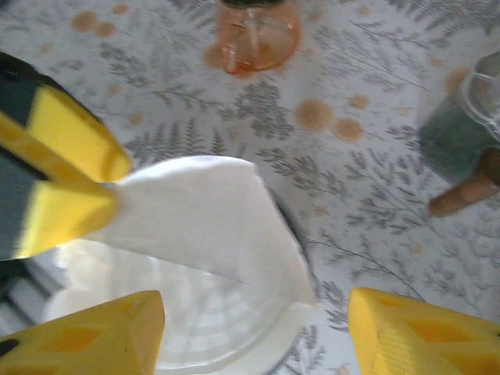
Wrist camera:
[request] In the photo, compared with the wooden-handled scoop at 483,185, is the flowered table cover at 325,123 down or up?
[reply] Up.
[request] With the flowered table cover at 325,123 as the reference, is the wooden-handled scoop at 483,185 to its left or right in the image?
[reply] Right.
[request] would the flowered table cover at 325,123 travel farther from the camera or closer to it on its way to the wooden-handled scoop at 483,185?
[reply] Closer.
